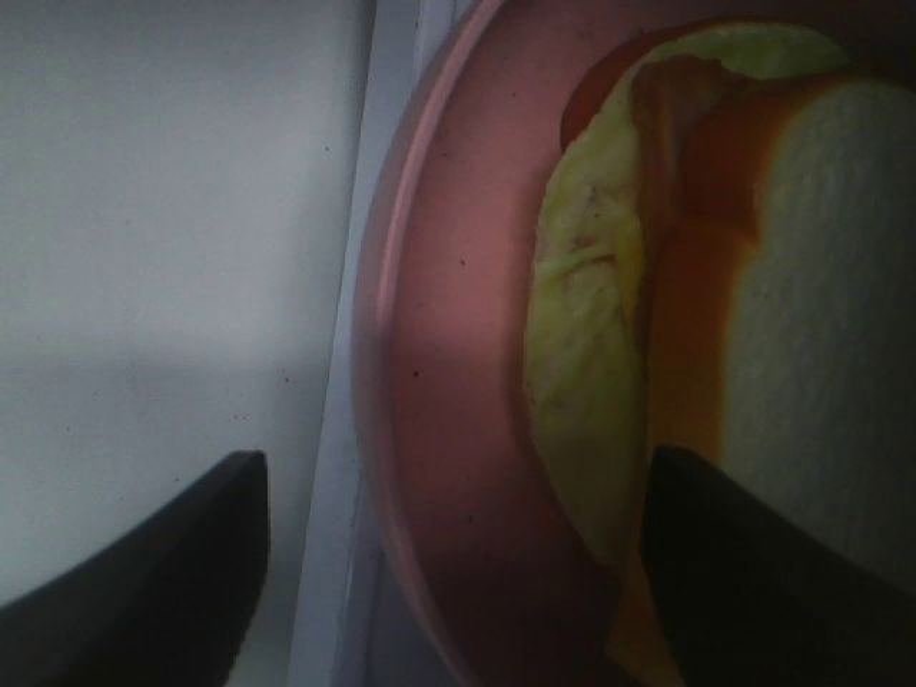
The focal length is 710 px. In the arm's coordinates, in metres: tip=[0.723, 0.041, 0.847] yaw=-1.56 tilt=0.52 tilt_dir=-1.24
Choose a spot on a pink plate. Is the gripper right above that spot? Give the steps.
Pink plate: pixel (510, 597)
Spot straight below the gripper: (287, 362)
Offset right in the picture ≈ 0.031 m
Offset up in the picture ≈ -0.043 m
Picture right, in the arm's axes = (cos(yaw), sin(yaw)) = (cos(-1.56), sin(-1.56)) = (0.011, -1.000)
Picture up, in the arm's axes = (-sin(yaw), cos(yaw)) = (1.000, 0.011)
Move = offset right × picture right + offset up × picture up = 0.031 × (0.011, -1.000) + (-0.043) × (1.000, 0.011) = (-0.043, -0.031) m
Goal = tip + move = (0.723, 0.041) + (-0.043, -0.031) = (0.680, 0.010) m
Distance to move = √((-0.043)² + (-0.031)²) = 0.053 m
Lined up (within 0.02 m)? 0.053 ≥ 0.02, so no
